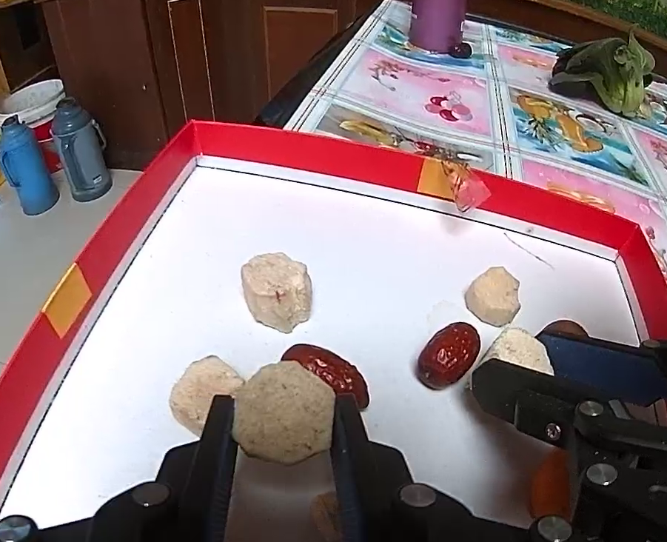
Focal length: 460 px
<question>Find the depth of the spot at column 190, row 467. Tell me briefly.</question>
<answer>Estimated at 7.9 cm.</answer>
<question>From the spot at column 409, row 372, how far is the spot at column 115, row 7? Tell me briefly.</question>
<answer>Somewhere around 140.0 cm.</answer>
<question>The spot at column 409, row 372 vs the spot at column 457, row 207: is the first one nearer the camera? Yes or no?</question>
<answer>Yes.</answer>
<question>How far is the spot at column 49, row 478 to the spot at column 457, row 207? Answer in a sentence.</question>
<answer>I get 22.1 cm.</answer>
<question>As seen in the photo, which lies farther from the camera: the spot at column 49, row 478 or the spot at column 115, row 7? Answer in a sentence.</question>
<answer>I think the spot at column 115, row 7.</answer>
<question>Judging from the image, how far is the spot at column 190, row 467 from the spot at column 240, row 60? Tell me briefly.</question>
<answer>About 146.0 cm.</answer>
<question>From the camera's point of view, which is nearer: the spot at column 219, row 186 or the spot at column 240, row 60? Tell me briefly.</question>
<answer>The spot at column 219, row 186.</answer>
